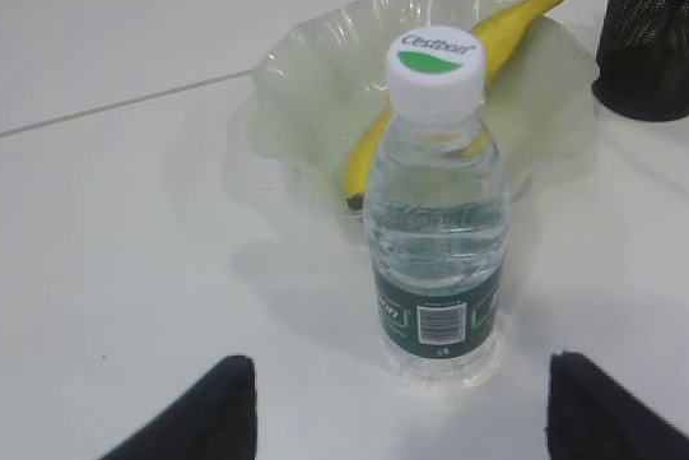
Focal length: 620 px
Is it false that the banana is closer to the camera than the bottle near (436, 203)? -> yes
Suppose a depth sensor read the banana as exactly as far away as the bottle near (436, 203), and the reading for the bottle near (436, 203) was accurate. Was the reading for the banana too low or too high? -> too low
